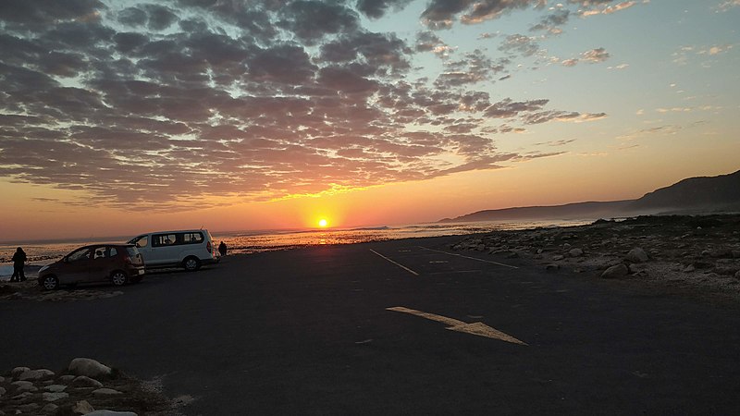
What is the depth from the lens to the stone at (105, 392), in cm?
570.5
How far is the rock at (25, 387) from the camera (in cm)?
599.4
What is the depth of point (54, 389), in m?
5.928
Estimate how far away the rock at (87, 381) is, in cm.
612.9
